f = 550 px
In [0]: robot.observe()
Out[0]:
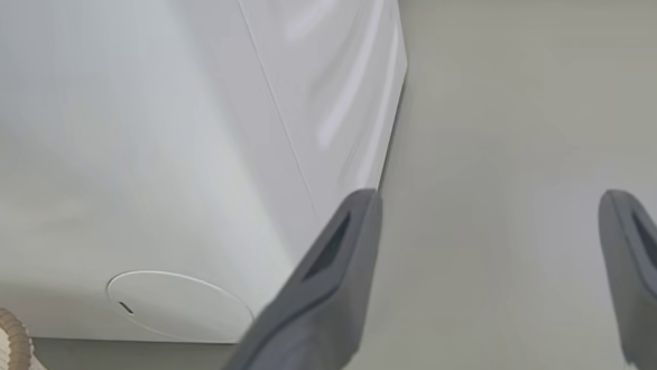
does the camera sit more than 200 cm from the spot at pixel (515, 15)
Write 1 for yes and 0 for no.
0
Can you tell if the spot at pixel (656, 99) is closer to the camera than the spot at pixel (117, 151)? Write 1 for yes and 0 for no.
0
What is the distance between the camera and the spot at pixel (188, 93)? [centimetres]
Roughly 28.2 cm from the viewpoint.
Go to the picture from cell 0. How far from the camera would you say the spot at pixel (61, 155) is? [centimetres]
33.8 cm, roughly.
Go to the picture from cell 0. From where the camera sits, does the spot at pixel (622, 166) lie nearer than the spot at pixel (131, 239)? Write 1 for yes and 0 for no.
0
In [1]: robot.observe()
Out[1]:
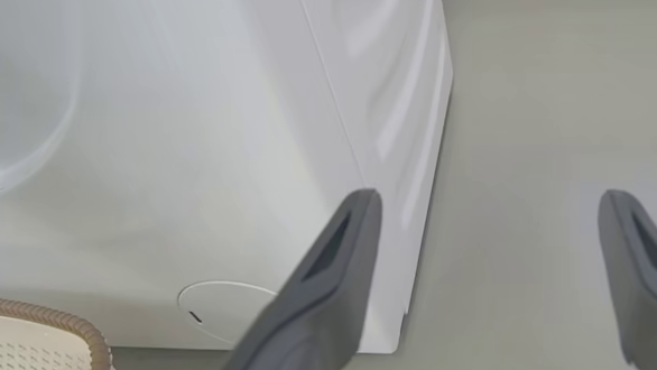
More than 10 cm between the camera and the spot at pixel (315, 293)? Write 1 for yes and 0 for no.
0
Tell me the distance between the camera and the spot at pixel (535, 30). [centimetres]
I'd say 73.1 cm.
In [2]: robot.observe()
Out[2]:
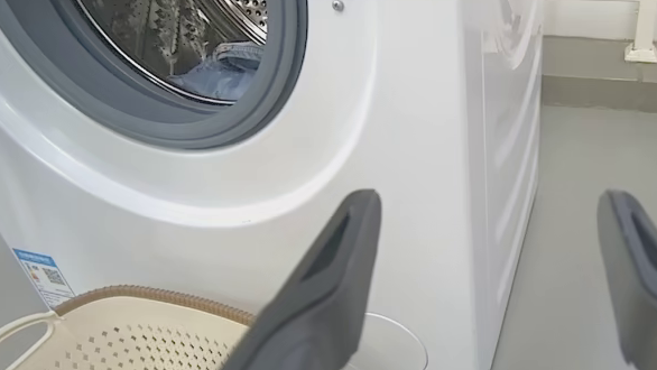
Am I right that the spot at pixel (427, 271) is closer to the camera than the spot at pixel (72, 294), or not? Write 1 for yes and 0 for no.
1
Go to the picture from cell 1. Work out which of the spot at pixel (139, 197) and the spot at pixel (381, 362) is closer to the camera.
That would be the spot at pixel (139, 197).
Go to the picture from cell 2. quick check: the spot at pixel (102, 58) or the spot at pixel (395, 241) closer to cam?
That's the spot at pixel (395, 241).
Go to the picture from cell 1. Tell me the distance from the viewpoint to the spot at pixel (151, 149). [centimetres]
33.0 cm or so.
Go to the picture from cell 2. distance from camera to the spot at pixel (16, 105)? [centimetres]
I'd say 61.0 cm.
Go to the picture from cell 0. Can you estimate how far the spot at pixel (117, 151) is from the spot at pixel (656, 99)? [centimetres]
Straight line: 54.8 cm.
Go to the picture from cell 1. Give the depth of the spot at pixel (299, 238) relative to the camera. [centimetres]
Depth: 36.2 cm.
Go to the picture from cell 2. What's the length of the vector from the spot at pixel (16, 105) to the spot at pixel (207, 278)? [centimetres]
I get 24.9 cm.
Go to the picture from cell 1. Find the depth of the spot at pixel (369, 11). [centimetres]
About 38.5 cm from the camera.
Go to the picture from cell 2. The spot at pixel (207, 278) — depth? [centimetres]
The camera is 61.8 cm from the spot at pixel (207, 278).
